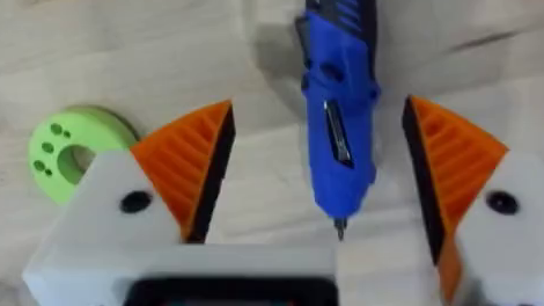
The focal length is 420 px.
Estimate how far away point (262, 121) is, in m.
0.34
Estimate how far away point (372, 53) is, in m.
0.29
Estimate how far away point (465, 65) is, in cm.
31.3
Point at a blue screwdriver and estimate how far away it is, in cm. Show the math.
Location: (336, 88)
Edges: (301, 84), (376, 82)
Size in pixels = sqrt((376 - 301)^2 + (84 - 82)^2) = 75 px
Real size ≈ 5.2 cm
Distance from the camera = focal length * real size / size in pixels = 420 * 5.2 / 75 = 29.1 cm
